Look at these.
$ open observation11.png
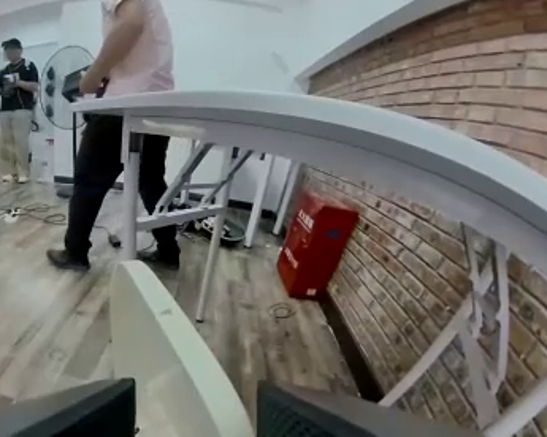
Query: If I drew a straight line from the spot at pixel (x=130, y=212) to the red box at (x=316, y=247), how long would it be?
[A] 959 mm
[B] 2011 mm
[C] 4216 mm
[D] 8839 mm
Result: A
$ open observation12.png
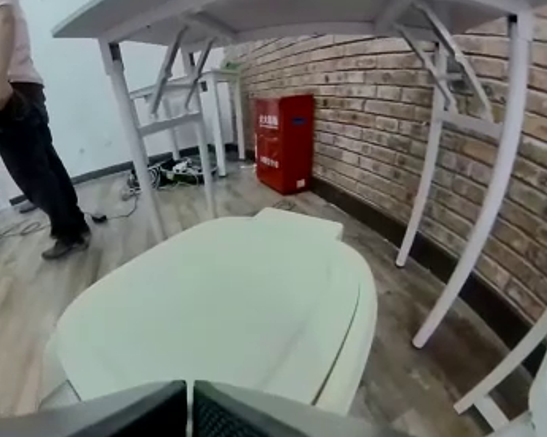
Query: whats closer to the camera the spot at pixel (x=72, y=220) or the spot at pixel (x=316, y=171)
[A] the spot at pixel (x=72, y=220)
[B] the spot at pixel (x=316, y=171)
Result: A
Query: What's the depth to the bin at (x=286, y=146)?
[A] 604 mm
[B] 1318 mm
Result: B
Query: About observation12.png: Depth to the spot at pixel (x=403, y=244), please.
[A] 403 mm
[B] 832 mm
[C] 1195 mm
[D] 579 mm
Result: B
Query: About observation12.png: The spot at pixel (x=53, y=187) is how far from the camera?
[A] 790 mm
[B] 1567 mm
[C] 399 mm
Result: A
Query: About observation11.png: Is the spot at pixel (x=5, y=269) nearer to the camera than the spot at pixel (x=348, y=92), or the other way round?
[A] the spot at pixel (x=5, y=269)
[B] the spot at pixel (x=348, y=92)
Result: A
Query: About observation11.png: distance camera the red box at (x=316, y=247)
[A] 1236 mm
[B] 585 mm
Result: A
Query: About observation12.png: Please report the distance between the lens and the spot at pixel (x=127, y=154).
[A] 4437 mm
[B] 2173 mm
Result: B
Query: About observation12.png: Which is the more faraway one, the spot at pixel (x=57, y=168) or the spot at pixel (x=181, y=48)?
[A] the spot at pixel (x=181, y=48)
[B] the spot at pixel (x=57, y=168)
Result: B
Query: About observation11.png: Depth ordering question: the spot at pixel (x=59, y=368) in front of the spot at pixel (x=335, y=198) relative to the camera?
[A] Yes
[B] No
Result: A
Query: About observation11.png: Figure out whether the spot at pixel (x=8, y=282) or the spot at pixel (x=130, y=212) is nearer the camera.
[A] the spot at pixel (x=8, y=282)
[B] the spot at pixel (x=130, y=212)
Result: B
